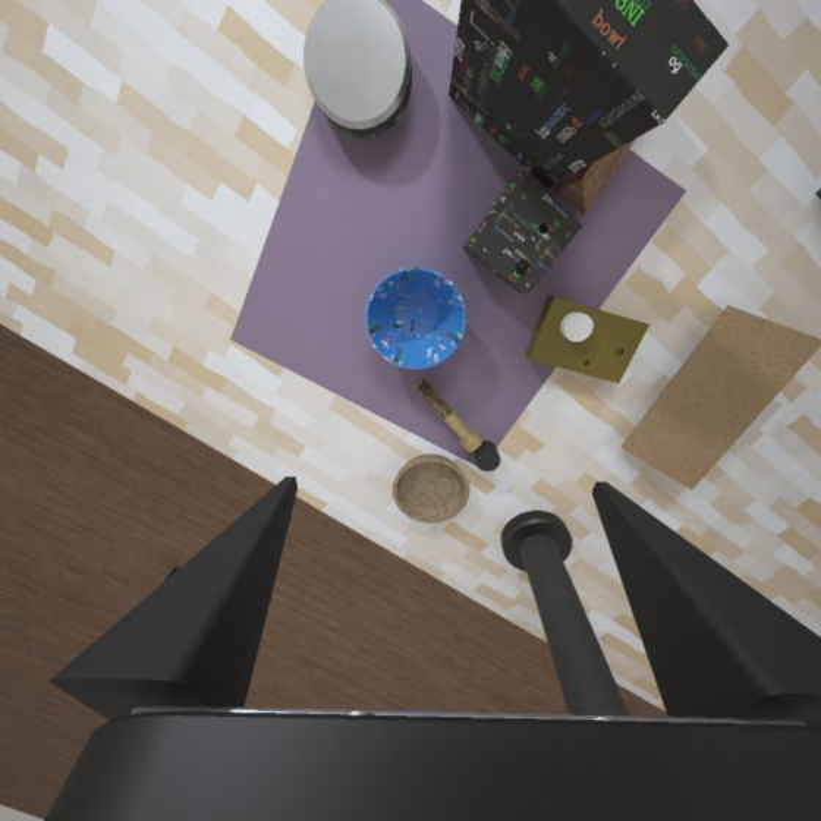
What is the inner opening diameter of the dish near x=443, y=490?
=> Around 85 mm
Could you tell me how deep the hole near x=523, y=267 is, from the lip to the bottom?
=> Around 7 mm
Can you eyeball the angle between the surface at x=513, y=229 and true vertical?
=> Around 90°
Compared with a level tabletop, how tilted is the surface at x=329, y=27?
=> Around 0°
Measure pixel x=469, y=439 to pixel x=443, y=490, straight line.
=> Around 89 mm
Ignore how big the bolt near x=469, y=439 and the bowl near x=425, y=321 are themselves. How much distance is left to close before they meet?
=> Around 28 mm
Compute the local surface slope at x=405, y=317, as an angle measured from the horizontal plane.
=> Around 1°
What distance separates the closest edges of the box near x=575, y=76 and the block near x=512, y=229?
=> Around 13 mm
